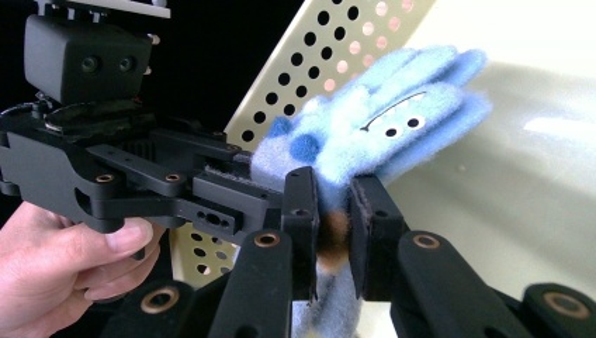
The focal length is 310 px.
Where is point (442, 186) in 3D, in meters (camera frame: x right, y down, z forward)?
(0.082, 0.010, 0.172)

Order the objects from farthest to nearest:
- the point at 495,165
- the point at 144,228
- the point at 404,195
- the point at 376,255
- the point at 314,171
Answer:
the point at 404,195 → the point at 495,165 → the point at 144,228 → the point at 314,171 → the point at 376,255

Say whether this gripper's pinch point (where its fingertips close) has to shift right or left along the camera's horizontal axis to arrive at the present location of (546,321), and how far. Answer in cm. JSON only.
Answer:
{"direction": "right", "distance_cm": 2.8}

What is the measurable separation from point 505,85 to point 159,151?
0.189 m

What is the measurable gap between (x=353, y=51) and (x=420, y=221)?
0.121 metres

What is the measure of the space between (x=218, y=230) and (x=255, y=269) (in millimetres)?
68

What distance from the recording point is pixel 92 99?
146mm

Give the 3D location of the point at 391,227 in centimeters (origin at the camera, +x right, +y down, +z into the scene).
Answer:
(2.0, 1.3, 6.5)

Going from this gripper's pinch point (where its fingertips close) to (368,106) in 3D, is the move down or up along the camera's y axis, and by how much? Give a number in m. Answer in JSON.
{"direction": "up", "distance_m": 0.028}

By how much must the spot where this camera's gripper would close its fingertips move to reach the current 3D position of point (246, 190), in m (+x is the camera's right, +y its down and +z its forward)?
(-0.028, 0.002, 0.000)

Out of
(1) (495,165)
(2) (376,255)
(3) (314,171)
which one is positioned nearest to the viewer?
(2) (376,255)

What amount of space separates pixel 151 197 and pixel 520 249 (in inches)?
6.17

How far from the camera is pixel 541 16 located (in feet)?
0.530

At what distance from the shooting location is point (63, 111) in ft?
0.439

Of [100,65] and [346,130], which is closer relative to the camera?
[346,130]

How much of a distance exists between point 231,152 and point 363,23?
12.8 cm

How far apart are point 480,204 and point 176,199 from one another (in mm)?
143

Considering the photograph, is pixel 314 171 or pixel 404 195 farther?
pixel 404 195

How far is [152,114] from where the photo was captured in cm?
16.9

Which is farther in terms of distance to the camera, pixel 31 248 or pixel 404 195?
pixel 404 195

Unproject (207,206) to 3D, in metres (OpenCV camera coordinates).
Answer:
(-0.034, 0.014, 0.114)

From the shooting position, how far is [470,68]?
0.318ft

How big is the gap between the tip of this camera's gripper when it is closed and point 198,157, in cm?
7.7

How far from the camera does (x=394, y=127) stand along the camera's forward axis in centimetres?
9.3

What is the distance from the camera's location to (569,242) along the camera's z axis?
12.3 cm

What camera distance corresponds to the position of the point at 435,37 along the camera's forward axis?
0.208 meters

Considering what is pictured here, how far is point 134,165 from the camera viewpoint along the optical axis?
0.120 m
